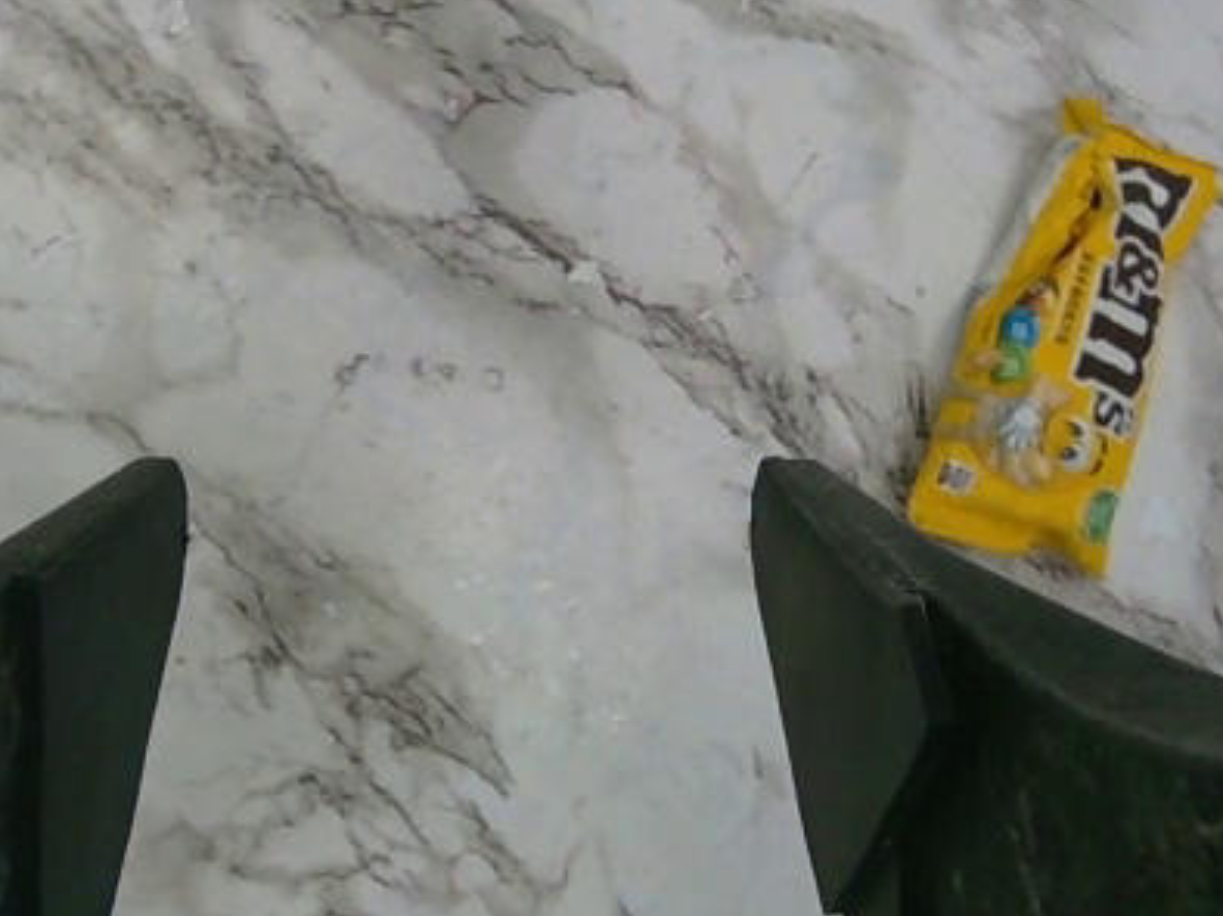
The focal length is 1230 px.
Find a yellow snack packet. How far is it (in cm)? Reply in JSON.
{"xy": [1038, 423], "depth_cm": 31.3}
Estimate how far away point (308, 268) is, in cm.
30.6
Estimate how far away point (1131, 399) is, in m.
0.323
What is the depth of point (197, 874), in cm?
28.4
